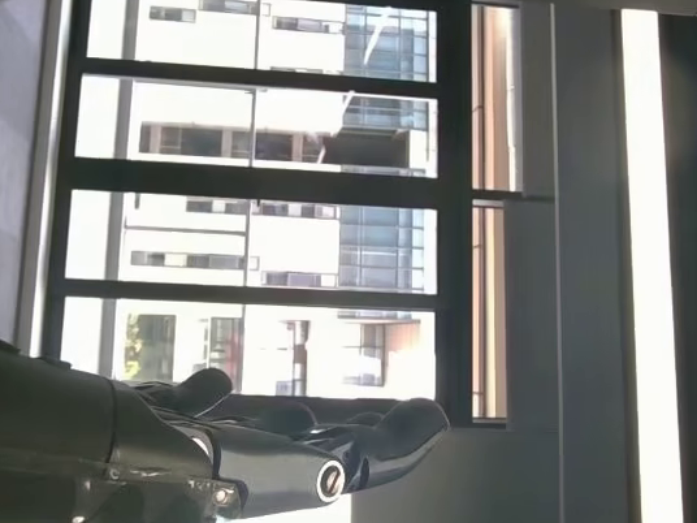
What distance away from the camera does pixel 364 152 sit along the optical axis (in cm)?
274.6

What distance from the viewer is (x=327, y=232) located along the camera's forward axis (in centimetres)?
265.9

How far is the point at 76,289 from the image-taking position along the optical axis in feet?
8.27

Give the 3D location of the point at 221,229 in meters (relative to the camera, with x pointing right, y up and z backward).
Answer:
(-0.606, 0.151, -2.625)

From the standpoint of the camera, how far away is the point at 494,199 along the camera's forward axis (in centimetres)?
265.7

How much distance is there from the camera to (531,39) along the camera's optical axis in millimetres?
2709

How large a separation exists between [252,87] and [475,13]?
1150 millimetres

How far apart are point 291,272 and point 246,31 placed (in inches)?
48.01

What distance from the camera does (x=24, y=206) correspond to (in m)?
2.29

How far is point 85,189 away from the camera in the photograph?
258.0cm

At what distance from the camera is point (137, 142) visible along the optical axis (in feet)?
8.66

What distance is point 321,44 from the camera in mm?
2781

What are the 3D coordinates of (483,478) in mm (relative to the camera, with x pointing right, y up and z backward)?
(559, -911, -2390)

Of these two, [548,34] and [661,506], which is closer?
[661,506]

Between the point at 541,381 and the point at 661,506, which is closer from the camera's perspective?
the point at 661,506

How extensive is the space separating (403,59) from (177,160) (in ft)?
3.99

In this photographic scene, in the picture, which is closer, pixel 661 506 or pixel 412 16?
pixel 661 506

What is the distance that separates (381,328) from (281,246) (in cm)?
60.2

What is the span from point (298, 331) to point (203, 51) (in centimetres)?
144.6

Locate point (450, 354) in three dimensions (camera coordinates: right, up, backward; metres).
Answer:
(0.452, -0.420, -2.568)

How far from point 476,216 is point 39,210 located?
1972 mm
